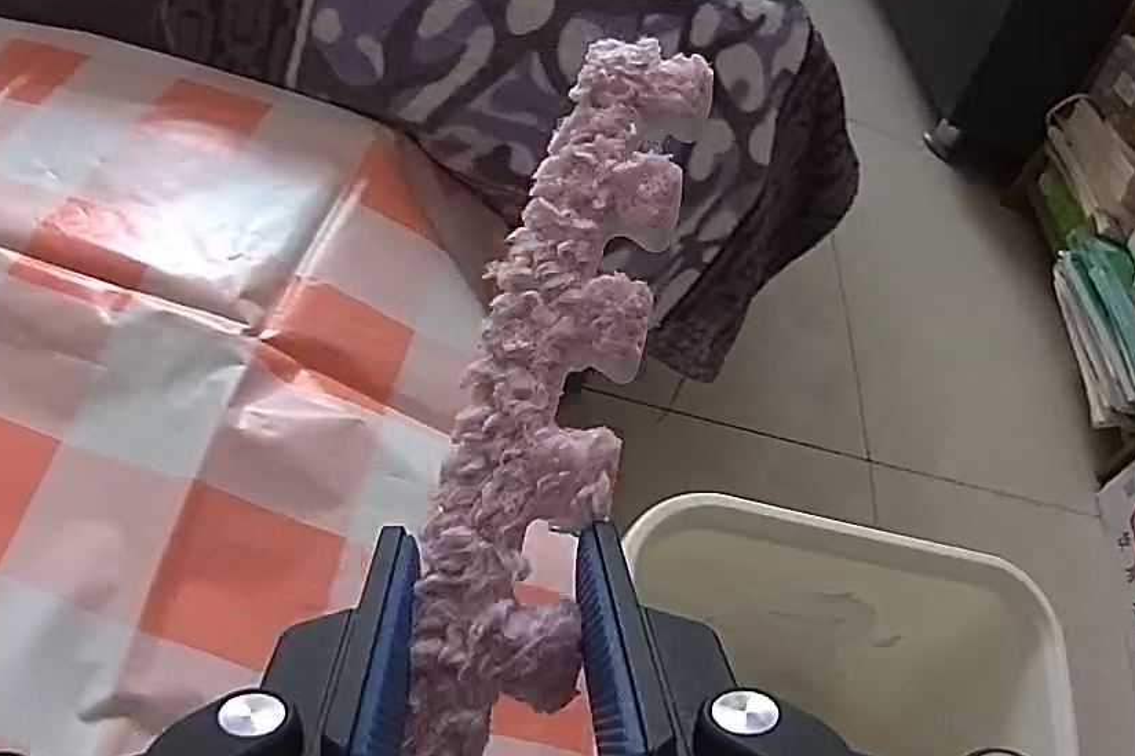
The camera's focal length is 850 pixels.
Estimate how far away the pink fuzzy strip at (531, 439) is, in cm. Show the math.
Real size ≈ 2.5 cm
Opposite edges: (456, 422), (617, 459)
Size in pixels = √((617 − 456)² + (459 − 422)²) = 165 px
Distance = focal length × real size ÷ size in pixels = 850 × 2.5 ÷ 165 = 12.9 cm
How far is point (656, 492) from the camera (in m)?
0.636
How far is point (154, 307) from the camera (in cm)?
31.0
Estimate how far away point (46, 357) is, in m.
0.290
